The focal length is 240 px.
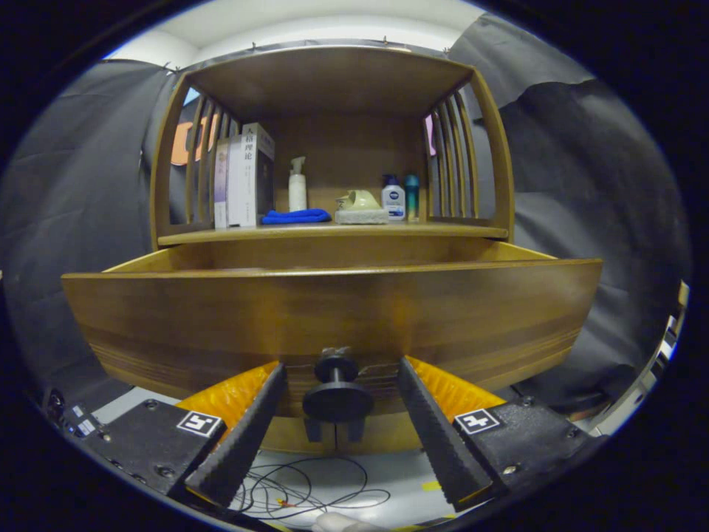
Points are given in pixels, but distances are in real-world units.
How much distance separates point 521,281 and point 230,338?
20.0 centimetres

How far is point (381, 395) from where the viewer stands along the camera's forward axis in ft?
0.486

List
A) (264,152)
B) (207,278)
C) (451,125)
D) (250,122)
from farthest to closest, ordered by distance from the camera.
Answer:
(250,122) → (264,152) → (451,125) → (207,278)

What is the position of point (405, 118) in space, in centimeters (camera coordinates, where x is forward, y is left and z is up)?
(56.8, -15.9, 50.6)

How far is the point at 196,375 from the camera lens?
134 mm

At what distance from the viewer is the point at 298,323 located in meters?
0.129

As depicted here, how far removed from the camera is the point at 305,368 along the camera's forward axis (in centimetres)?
13.7

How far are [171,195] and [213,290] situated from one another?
3.835 ft

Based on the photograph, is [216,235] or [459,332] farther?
[216,235]

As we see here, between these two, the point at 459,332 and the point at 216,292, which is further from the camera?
the point at 459,332

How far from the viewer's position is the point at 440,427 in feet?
0.215

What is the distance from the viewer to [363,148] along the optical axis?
59.0 cm

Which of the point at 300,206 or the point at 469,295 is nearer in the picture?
the point at 469,295

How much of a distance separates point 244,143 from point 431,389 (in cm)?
56.3

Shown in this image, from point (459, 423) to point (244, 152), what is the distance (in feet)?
1.862

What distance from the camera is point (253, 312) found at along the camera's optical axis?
0.410 ft

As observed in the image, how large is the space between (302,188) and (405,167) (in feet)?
0.969

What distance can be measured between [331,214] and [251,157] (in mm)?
283

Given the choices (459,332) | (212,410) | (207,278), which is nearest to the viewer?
(212,410)

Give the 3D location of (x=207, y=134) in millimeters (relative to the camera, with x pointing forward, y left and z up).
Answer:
(362, 312, 331)

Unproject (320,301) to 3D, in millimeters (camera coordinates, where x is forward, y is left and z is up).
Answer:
(127, 18, -22)

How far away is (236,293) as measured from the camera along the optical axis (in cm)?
12.1

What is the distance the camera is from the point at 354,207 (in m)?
0.332
